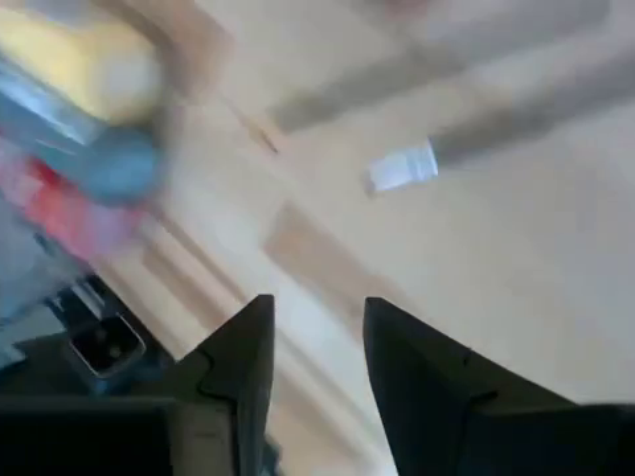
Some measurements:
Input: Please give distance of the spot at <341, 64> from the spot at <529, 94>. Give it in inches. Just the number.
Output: 3.0
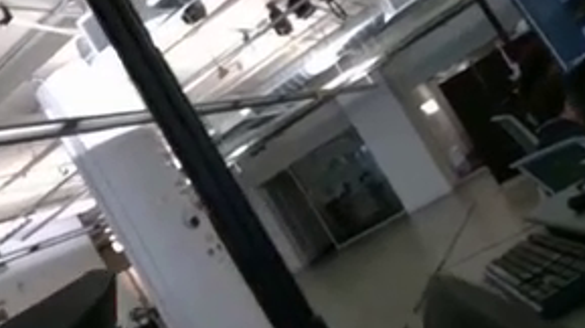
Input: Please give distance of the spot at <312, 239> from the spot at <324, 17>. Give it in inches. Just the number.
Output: 74.2
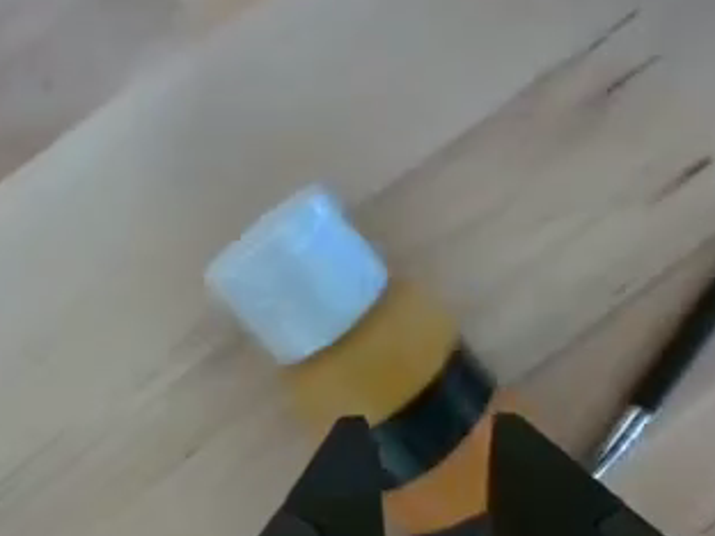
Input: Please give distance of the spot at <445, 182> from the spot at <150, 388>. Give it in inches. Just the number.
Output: 2.9
